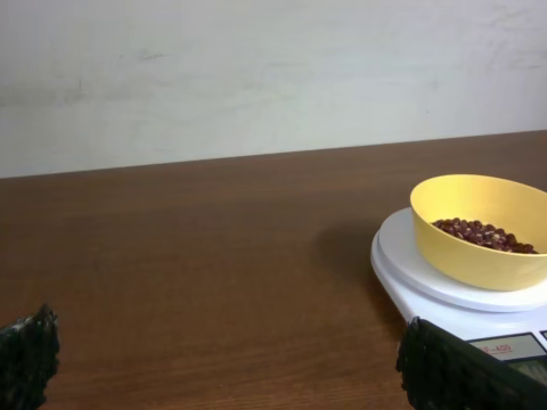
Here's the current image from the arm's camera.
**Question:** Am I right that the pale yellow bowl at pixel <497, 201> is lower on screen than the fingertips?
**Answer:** No.

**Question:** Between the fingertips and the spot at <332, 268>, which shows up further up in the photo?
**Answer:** The spot at <332, 268>.

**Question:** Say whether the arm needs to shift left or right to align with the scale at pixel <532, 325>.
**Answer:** Right.

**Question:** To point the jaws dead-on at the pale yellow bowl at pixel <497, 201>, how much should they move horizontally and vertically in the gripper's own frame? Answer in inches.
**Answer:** Right: 9.5 inches, then down: 2.8 inches.

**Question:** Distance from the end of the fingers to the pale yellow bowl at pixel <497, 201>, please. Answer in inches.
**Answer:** Around 13.5 inches.

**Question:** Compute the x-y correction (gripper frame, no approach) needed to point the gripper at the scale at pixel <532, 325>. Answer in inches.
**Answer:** Right: 8.6 inches, then down: 4.9 inches.

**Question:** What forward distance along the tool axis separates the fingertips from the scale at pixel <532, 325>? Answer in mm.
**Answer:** Around 133 millimetres.

